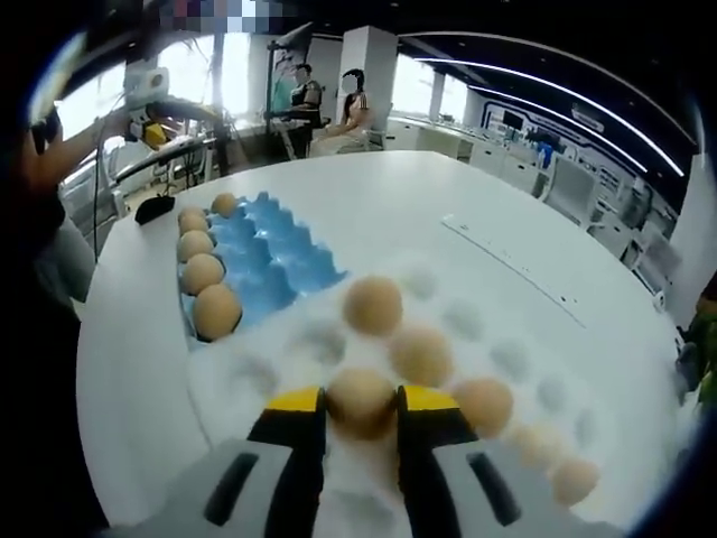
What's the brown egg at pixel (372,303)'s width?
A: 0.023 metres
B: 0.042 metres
B
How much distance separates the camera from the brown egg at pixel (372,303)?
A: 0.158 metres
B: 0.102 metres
A
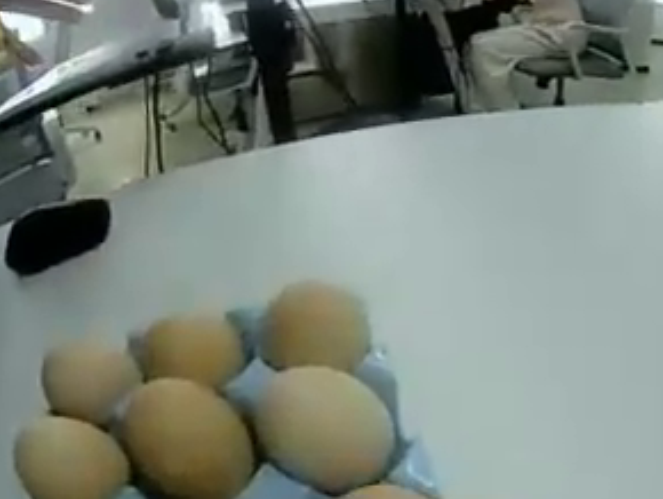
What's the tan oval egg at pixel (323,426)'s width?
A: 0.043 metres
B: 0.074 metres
A
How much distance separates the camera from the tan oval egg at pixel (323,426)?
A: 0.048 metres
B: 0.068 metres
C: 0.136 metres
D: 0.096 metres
C
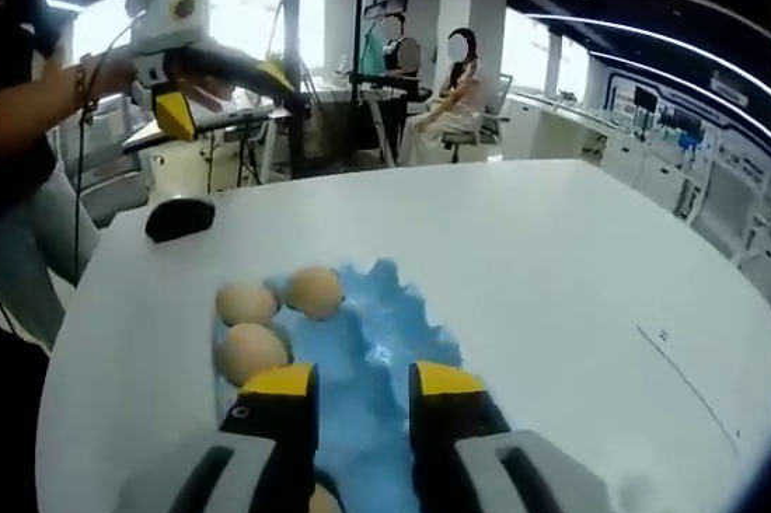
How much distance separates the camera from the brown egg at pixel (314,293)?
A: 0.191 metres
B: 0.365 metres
A
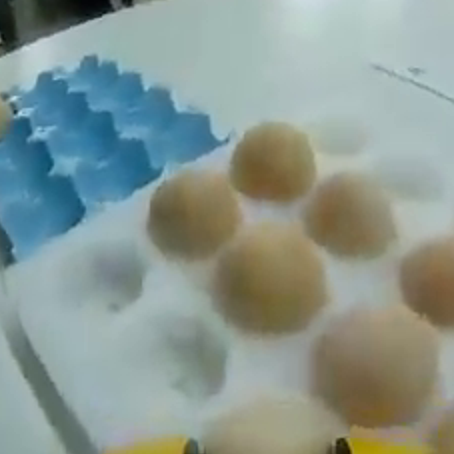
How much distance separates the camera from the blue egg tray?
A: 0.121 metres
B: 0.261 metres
B
